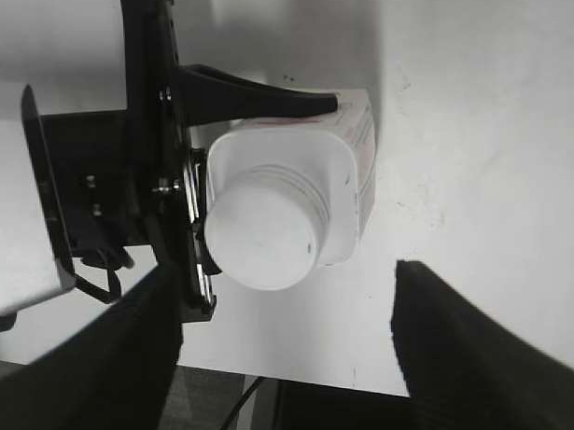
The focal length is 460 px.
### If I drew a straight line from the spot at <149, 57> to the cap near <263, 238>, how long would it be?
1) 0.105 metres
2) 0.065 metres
1) 0.105 metres

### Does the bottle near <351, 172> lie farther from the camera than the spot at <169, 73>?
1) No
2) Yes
1) No

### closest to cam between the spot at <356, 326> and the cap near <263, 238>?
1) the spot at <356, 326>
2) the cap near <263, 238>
2) the cap near <263, 238>

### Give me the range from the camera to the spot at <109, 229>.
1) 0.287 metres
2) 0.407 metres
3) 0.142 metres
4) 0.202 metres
4) 0.202 metres

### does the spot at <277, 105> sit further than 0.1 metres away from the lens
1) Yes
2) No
1) Yes

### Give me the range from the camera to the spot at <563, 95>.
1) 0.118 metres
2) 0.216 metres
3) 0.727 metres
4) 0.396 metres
2) 0.216 metres

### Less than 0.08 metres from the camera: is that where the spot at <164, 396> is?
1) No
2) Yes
1) No

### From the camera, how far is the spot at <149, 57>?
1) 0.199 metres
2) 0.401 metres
1) 0.199 metres

